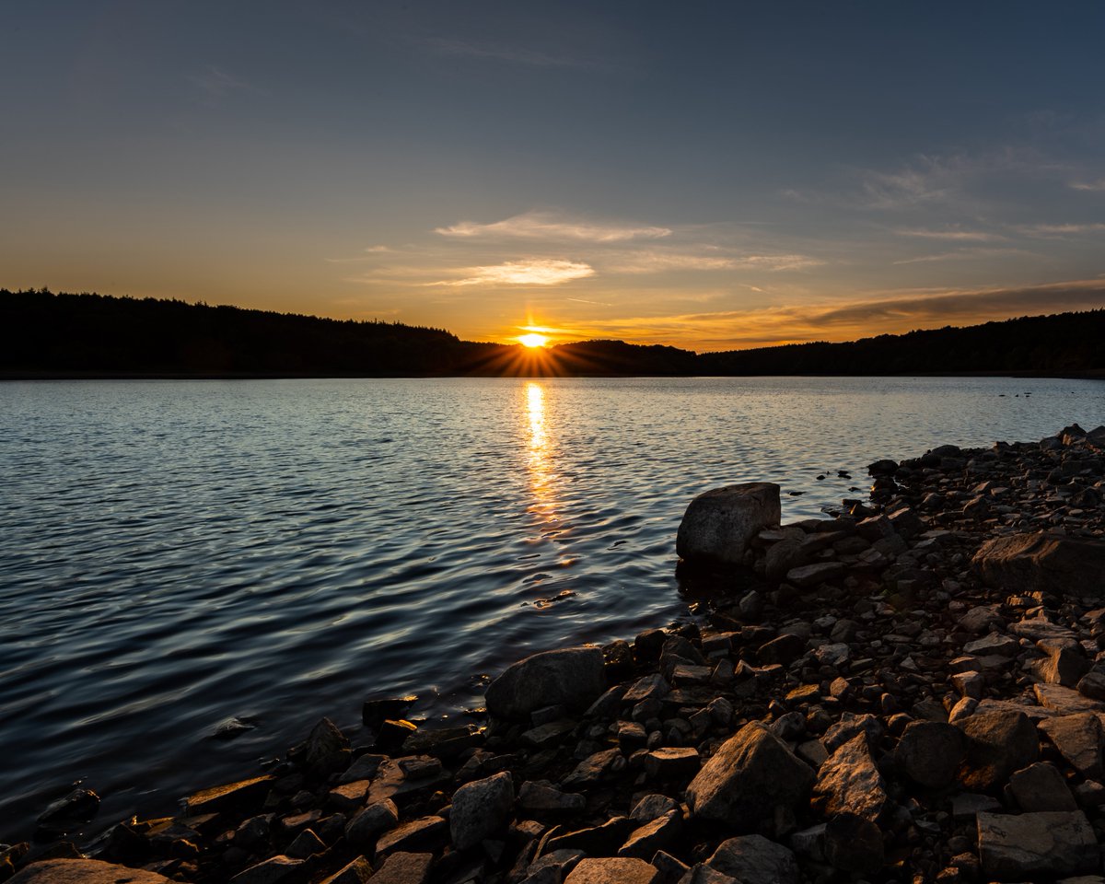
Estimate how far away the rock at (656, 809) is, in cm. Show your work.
Endpoints: (630, 817), (672, 798)
Physical size ≈ 33.0 cm
Apparent size = √((672 − 630)² + (817 − 798)²) = 46 px
Focal length ≈ 620 px
Depth = focal length × physical size ÷ apparent size = 620 × 33.0 ÷ 46 = 444.8 cm
